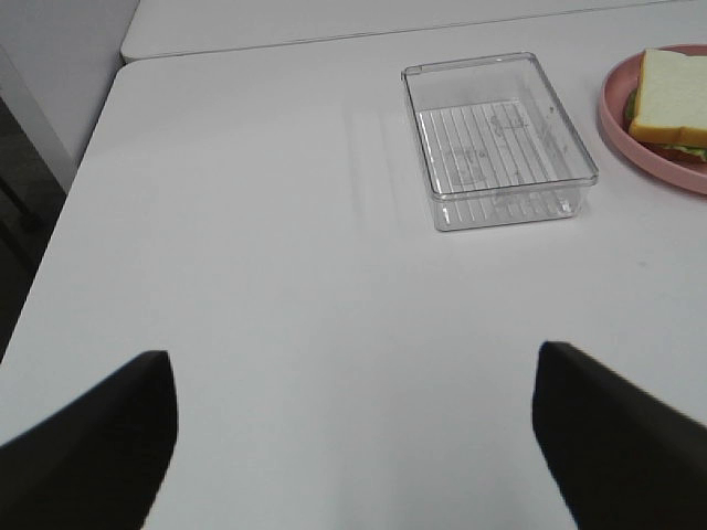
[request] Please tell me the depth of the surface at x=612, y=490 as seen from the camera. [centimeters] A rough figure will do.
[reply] 9 cm.
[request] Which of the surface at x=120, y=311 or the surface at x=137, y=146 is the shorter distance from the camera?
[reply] The surface at x=120, y=311.
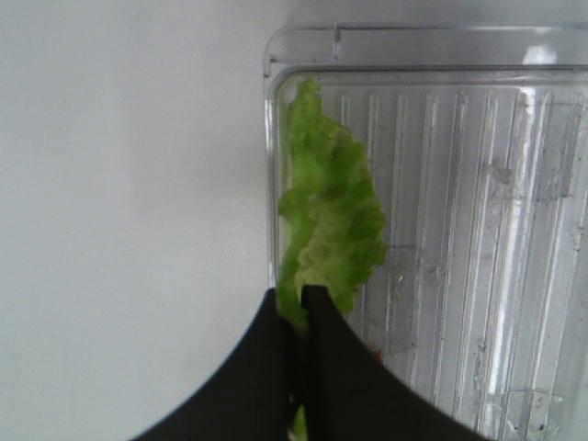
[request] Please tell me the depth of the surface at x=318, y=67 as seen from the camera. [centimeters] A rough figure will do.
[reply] 17 cm.
